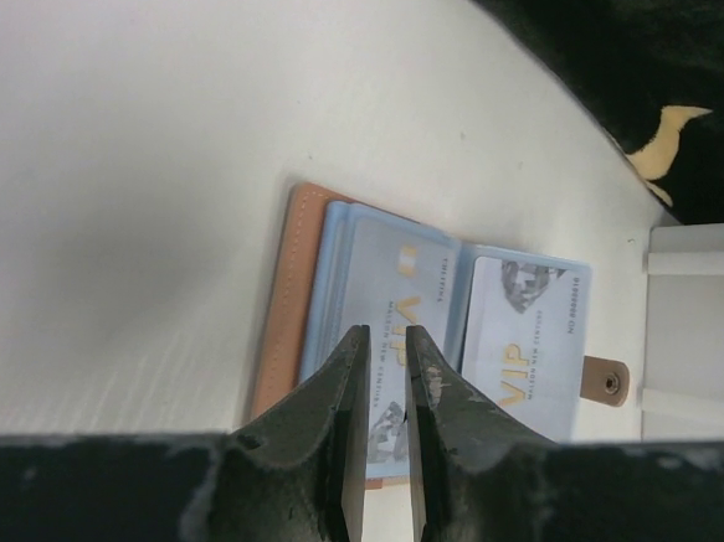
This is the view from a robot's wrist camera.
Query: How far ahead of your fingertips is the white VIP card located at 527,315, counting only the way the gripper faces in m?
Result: 0.051 m
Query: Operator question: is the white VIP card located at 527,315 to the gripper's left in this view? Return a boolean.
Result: false
